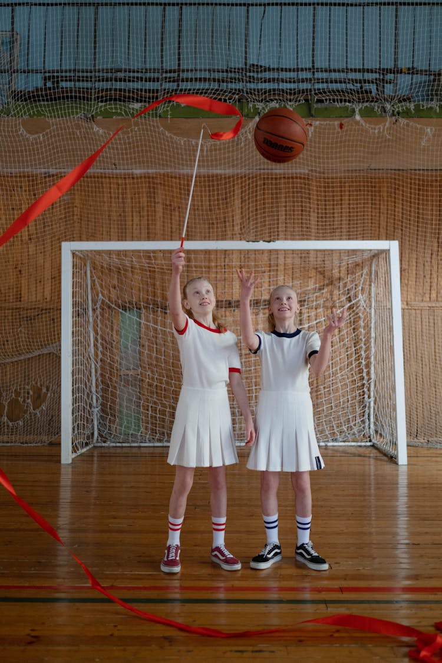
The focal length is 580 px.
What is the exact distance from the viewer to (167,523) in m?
3.27

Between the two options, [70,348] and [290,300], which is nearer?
[290,300]

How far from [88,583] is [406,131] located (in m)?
4.85

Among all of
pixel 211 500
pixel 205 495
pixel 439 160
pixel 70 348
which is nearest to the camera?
pixel 211 500

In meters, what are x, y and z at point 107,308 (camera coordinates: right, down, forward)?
(-1.23, -0.25, 6.28)

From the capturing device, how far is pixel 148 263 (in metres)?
6.25

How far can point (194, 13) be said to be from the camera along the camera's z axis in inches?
241

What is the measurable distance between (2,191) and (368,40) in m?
4.31

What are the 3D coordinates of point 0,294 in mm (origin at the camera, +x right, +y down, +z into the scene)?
(-2442, -411, 6391)

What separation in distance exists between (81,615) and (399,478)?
295 cm

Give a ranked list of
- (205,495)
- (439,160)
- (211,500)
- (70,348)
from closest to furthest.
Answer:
(211,500) < (205,495) < (70,348) < (439,160)

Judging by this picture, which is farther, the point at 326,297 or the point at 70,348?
the point at 326,297

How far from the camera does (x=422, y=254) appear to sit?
6.34 meters

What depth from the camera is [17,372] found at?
6.29 metres

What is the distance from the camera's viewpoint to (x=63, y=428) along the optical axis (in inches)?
195

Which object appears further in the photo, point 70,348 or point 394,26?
point 394,26

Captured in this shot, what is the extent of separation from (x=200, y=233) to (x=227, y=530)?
3965mm

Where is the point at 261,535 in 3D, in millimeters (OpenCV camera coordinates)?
(210, 1063, 3002)

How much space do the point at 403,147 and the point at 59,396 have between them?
4.39 metres

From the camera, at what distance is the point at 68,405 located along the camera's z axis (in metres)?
4.98

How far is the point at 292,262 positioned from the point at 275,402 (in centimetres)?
394

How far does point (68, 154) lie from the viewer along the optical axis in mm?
5953

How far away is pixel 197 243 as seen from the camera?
5.01 meters
